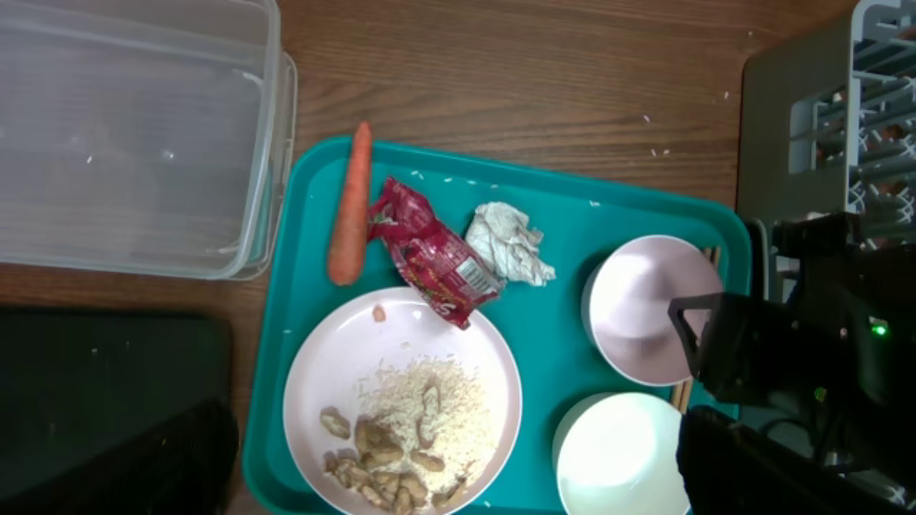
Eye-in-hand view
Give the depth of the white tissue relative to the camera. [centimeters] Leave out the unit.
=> 36.4
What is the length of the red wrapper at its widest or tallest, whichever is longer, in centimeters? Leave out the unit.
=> 11.5
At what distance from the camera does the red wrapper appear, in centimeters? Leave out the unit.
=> 37.5
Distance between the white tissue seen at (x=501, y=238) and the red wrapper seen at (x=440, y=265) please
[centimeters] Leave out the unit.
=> 5.4
